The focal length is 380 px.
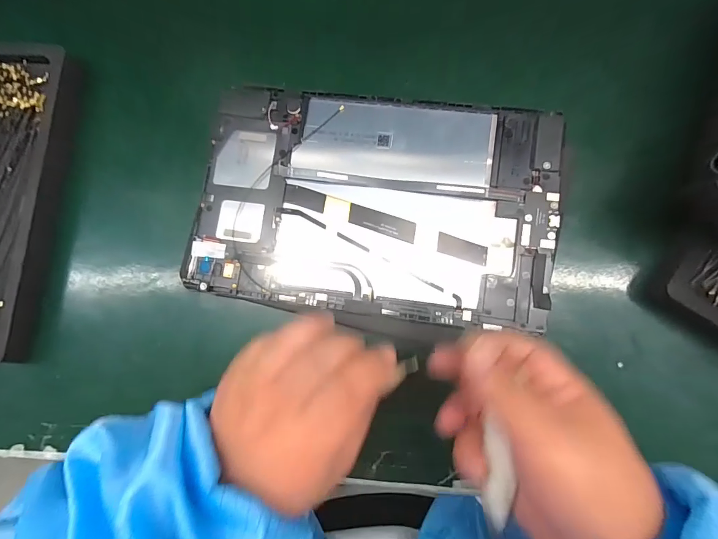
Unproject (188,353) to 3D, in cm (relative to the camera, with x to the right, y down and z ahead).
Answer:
(-12.5, 6.1, 27.9)

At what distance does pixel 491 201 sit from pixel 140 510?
0.245 m

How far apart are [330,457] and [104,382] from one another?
0.677 ft

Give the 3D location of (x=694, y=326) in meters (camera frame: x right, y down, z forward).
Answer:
(0.224, 0.038, 0.253)

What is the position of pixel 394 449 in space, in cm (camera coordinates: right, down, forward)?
(2.5, 12.6, 26.6)

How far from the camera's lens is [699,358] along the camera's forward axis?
24.9 centimetres

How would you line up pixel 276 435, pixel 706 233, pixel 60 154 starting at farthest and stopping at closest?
1. pixel 60 154
2. pixel 706 233
3. pixel 276 435

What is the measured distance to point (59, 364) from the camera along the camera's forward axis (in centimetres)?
28.9

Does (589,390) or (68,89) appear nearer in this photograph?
(589,390)

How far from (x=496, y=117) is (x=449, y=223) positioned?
7.9 centimetres

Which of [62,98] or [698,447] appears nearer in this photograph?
[698,447]

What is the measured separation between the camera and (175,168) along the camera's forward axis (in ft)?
1.044

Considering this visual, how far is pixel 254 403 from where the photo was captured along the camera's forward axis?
0.175 m

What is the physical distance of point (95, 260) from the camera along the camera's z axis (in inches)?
11.68

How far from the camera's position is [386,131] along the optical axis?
0.863 ft

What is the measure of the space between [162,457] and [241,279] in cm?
12.2

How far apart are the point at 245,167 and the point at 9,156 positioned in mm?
200

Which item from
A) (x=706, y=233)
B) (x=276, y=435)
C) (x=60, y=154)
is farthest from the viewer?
(x=60, y=154)

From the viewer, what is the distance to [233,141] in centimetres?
27.2

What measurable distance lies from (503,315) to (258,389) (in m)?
0.156

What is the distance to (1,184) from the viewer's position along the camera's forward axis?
297 mm

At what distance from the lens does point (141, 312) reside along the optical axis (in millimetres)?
282

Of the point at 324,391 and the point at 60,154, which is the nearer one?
the point at 324,391
